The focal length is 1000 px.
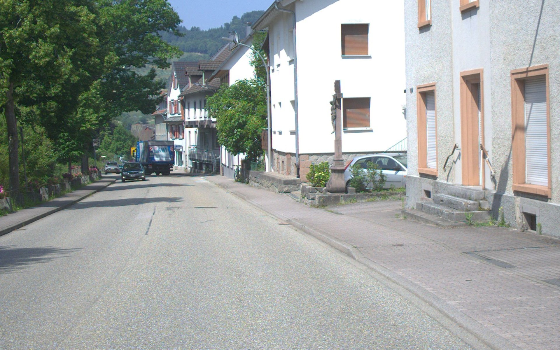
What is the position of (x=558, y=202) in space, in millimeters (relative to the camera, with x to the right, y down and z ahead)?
(4729, 526, 16888)

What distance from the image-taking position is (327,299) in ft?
36.5

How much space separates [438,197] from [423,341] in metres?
16.4

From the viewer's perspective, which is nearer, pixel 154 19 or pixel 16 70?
pixel 16 70

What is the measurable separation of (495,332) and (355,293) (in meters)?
3.02

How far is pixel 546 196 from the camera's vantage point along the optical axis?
57.4 ft

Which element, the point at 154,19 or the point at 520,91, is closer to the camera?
the point at 520,91

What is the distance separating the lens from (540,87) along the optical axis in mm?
18153

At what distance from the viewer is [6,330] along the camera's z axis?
9273 mm

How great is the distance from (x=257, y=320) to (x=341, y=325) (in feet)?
2.90

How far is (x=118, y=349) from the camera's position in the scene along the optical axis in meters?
8.21

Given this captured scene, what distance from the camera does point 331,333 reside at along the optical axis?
888cm

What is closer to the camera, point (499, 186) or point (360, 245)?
point (360, 245)

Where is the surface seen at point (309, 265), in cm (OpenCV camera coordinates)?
(46, 139, 1489)

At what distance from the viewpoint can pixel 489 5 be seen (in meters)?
20.4

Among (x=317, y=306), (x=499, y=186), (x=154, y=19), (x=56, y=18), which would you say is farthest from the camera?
(x=154, y=19)

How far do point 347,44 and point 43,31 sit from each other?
492 inches

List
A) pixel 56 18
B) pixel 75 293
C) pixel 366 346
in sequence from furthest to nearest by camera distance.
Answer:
pixel 56 18 → pixel 75 293 → pixel 366 346

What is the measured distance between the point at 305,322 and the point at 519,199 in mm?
10195

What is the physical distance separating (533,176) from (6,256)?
9646mm

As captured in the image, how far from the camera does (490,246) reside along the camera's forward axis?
1582 cm

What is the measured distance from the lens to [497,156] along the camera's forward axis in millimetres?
20041

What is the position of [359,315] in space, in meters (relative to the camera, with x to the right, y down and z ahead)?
(0.82, 1.44, 10.11)
